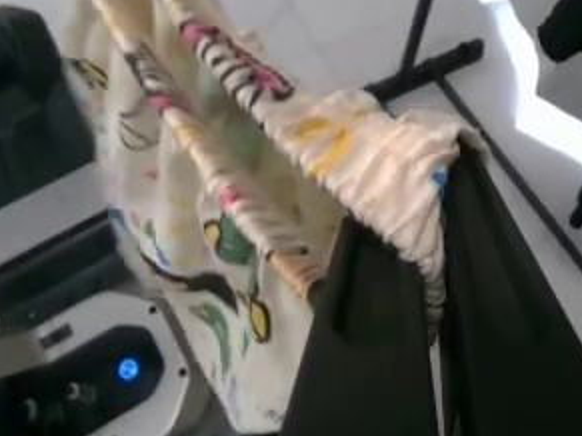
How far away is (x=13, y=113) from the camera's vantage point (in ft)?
2.00

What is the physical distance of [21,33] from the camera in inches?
25.21

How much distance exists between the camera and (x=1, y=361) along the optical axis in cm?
54.3

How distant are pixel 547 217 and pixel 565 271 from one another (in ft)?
0.33

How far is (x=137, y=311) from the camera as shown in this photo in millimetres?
563

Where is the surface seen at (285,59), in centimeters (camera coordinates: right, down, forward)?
(-1.1, -31.3, 125.5)

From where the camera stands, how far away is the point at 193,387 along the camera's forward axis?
1.771ft

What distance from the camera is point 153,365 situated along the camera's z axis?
55.4cm

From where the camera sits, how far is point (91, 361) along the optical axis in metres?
0.56

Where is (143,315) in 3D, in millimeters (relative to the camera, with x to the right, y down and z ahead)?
(-122, 80, 562)

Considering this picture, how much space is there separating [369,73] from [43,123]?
0.76 meters

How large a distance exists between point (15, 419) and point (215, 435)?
0.15 metres

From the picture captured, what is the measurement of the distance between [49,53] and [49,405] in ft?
1.07

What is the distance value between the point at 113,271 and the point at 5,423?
0.14 m

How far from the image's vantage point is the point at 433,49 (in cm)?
126.6

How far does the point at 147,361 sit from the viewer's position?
55.6 cm

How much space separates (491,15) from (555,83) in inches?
8.89

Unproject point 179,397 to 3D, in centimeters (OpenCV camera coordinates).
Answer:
(-8.7, 14.1, 53.8)
